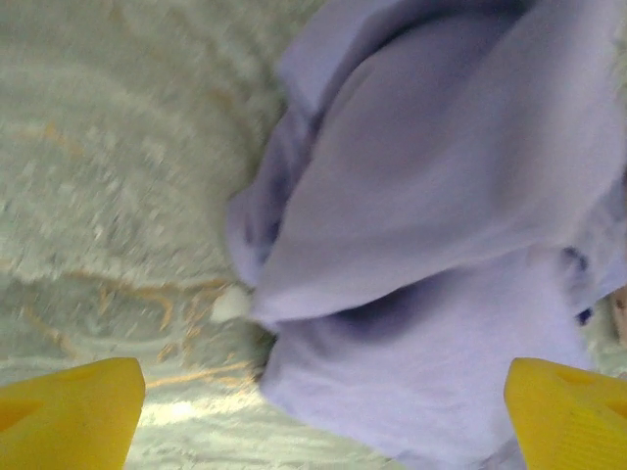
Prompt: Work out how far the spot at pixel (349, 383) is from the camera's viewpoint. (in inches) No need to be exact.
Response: 5 in

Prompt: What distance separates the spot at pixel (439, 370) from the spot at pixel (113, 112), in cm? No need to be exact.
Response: 15 cm

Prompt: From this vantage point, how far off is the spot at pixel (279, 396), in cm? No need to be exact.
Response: 16 cm

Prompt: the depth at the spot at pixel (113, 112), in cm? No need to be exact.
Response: 14 cm

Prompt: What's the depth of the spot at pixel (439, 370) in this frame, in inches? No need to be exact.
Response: 5 in

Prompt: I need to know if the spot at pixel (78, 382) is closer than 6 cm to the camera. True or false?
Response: false

